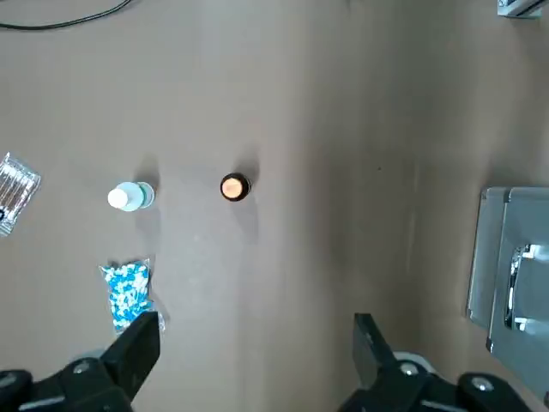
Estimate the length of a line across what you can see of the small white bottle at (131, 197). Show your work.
Actual size: about 4.6 cm
Opposite edges: (131, 182), (131, 211)
Size in pixels = 211 - 182 = 29 px
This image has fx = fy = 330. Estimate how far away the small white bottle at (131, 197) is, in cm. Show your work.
Depth = focal length * actual size / size in pixels = 330 * 4.6 / 29 = 52.3 cm
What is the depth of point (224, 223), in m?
0.596
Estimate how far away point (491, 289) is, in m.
0.556
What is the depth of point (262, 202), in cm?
59.5
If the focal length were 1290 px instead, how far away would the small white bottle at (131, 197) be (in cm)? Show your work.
Depth = focal length * actual size / size in pixels = 1290 * 4.6 / 29 = 204.6 cm
